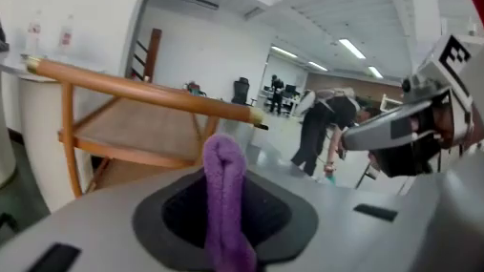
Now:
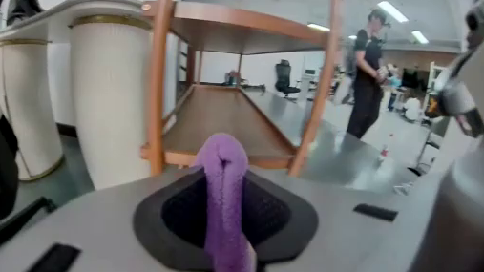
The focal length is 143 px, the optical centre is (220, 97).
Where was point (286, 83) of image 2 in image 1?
[243, 100]
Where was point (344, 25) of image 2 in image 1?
[305, 52]
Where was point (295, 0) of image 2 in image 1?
[263, 23]
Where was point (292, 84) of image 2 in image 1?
[248, 101]
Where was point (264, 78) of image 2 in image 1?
[223, 93]
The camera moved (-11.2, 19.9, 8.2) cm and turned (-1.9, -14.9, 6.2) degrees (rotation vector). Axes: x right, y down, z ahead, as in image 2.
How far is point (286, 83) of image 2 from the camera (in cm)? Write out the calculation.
In image 1: (243, 100)
Lens distortion: small
Without the rotation = (243, 100) rotated by (1.9, 14.9, -6.2) degrees = (284, 90)
Parallax in y = 90 − 83 = 7 px, too small to triangulate
Estimated depth ≈ 329.8 cm
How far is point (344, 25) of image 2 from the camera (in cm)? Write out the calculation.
In image 1: (305, 52)
Lens distortion: too large to triangulate
Estimated depth ≈ 365.9 cm
